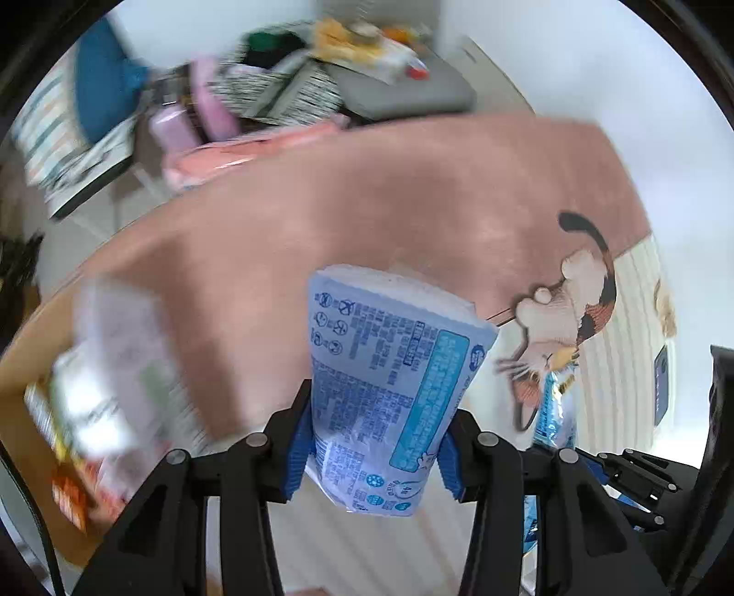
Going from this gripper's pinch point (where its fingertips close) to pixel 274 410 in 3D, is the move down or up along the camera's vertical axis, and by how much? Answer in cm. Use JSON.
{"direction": "down", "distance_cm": 5.7}

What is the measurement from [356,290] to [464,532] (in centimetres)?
35.5

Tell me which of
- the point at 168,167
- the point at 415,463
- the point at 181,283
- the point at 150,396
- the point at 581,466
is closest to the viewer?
the point at 581,466

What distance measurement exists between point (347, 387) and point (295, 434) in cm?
2.4

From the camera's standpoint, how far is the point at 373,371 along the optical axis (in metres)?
0.085

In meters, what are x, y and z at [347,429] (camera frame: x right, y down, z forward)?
(-0.008, 0.041, 0.091)

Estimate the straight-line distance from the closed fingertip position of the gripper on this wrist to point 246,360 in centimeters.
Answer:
16.0

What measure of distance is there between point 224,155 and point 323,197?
23.61 inches

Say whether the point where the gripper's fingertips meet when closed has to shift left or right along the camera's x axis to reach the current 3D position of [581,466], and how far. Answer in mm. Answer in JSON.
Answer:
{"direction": "right", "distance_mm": 64}

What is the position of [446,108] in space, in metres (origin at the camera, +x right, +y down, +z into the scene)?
(0.227, -0.600, 0.648)

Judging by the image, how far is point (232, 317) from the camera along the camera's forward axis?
24.2 cm

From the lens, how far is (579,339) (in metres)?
0.298

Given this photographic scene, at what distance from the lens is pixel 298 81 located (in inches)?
22.99

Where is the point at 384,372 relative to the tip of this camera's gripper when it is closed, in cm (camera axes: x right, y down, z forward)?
(0.5, -1.6, -4.7)

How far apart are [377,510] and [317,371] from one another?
71 mm

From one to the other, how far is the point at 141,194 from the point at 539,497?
1.490m

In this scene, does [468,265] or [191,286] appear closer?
[191,286]

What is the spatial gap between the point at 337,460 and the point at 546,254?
13.20 inches

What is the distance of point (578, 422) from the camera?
0.291 m

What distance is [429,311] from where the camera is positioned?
79mm

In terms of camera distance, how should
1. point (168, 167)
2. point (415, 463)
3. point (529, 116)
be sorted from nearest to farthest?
point (415, 463) → point (529, 116) → point (168, 167)

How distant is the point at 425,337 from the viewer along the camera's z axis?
0.080 metres

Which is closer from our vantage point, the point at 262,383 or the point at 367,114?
the point at 262,383

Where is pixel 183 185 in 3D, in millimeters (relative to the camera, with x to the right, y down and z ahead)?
(-511, -346, 590)

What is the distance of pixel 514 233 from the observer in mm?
292

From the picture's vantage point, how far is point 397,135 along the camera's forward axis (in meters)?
0.280

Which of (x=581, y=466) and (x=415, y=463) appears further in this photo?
(x=415, y=463)
